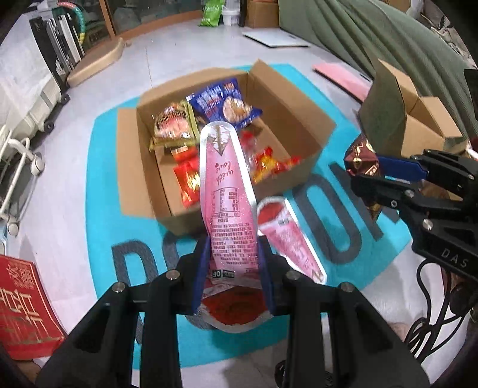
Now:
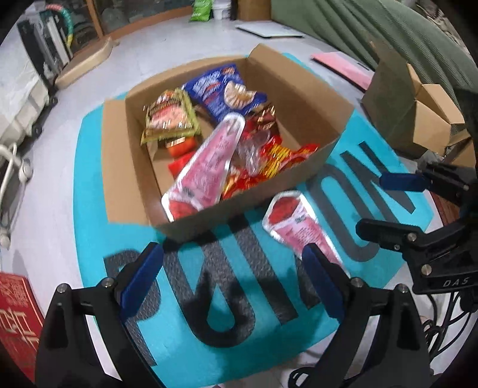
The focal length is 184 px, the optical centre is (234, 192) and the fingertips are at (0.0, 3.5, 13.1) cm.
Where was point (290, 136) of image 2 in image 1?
[282, 148]
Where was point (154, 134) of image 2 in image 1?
[161, 142]
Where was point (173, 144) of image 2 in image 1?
[177, 152]
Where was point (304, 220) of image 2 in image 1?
[287, 223]
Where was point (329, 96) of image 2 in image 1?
[315, 113]
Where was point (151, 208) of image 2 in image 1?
[157, 205]
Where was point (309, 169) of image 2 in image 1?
[294, 178]
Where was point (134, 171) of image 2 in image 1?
[143, 173]
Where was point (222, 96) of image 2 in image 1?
[221, 110]
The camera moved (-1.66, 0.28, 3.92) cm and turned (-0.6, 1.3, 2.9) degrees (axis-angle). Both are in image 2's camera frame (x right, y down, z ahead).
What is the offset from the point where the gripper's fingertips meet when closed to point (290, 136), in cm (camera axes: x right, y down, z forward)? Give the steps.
Same point in image 1: (282, 148)
Lens distortion: too large to triangulate
Depth ≈ 28.7 cm
Right of the camera ≈ 9.5 cm
Down from the camera ≈ -9.4 cm
From the fingertips = (right, down, depth) − fingertips = (9.5, -9.4, 28.7) − (0.0, 3.5, 13.1) = (9.5, -12.9, 15.6) cm
Between the fingers? no
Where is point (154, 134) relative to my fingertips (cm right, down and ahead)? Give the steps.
Same point in image 1: (161, 142)
Lens distortion: too large to triangulate
Depth ≈ 22.7 cm
Right of the camera ≈ -11.0 cm
Down from the camera ≈ -8.0 cm
From the fingertips = (right, down, depth) − fingertips = (-11.0, -8.0, 22.7) − (0.0, 3.5, 13.1) = (-11.0, -11.5, 9.6) cm
Between the fingers? no
